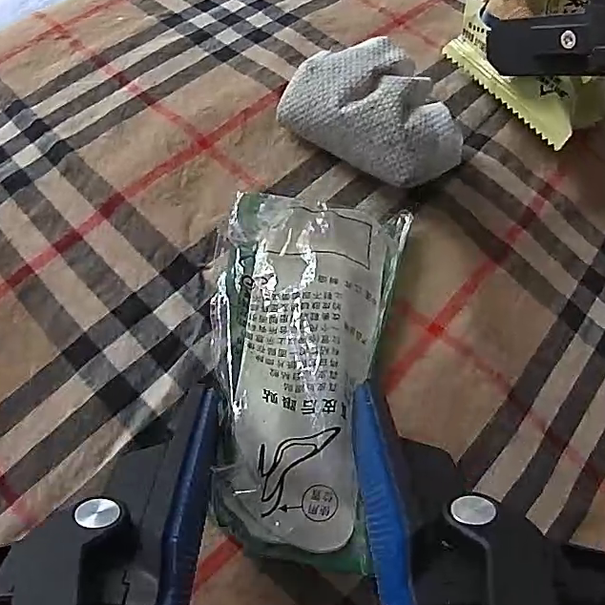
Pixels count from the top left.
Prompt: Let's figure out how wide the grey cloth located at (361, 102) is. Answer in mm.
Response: 53mm

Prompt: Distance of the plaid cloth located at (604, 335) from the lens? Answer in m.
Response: 0.149m

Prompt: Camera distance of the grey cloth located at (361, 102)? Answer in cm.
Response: 15.6cm

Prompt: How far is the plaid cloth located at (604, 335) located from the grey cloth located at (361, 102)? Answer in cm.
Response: 9.6cm

